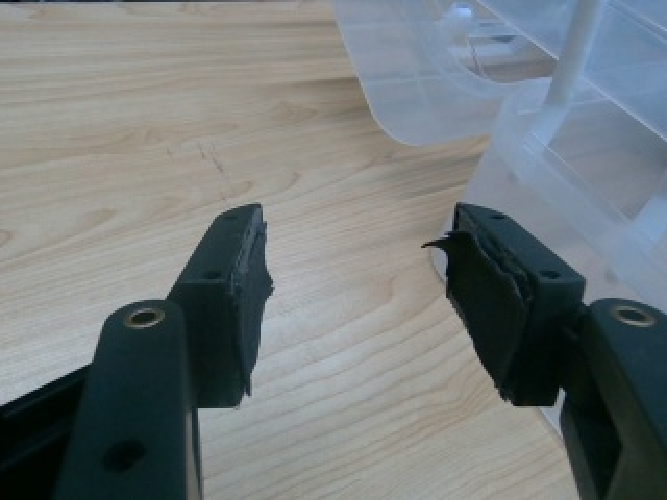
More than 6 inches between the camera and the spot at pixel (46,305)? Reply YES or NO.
YES
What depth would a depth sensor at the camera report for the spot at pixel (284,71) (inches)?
about 14.9 inches
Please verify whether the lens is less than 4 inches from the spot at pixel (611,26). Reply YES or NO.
NO
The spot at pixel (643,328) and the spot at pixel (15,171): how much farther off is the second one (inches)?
about 7.2 inches
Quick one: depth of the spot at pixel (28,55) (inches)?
about 12.6 inches
